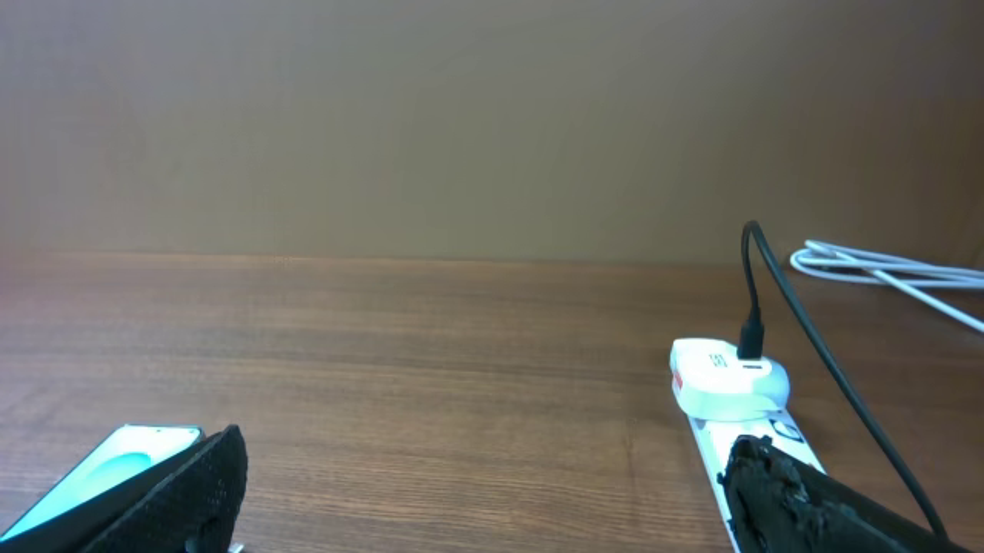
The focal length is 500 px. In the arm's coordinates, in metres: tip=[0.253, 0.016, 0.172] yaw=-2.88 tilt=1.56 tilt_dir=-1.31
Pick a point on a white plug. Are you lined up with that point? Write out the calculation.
White plug: pixel (729, 389)
Spot straight below the gripper: below the picture
Error right in the picture ≈ 0.158 m
Error up in the picture ≈ 0.193 m
Picture right, in the arm's axes = (cos(yaw), sin(yaw)) = (cos(-2.88), sin(-2.88)) = (-0.966, -0.259)
Picture up, in the arm's axes = (-sin(yaw), cos(yaw)) = (0.259, -0.966)
Move = error right * picture right + error up * picture up = 0.158 * (-0.966, -0.259) + 0.193 * (0.259, -0.966) = (-0.103, -0.227) m
New position = tip + move = (0.253, 0.016) + (-0.103, -0.227) = (0.150, -0.211) m
Length of the move = sqrt((-0.103)^2 + (-0.227)^2) = 0.249 m
Lined up (within 0.02 m)? 0.249 >= 0.02, so no
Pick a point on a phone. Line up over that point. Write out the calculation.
Phone: pixel (139, 446)
Spot straight below the gripper: below the picture
Error right in the picture ≈ -0.245 m
Error up in the picture ≈ 0.189 m
Picture right, in the arm's axes = (cos(yaw), sin(yaw)) = (cos(-2.88), sin(-2.88)) = (-0.966, -0.259)
Picture up, in the arm's axes = (-sin(yaw), cos(yaw)) = (0.259, -0.966)
Move = error right * picture right + error up * picture up = -0.245 * (-0.966, -0.259) + 0.189 * (0.259, -0.966) = (0.286, -0.119) m
New position = tip + move = (0.253, 0.016) + (0.286, -0.119) = (0.539, -0.103) m
Length of the move = sqrt(0.286^2 + (-0.119)^2) = 0.310 m
Lined up to begin with (within 0.02 m)? 0.310 >= 0.02, so no
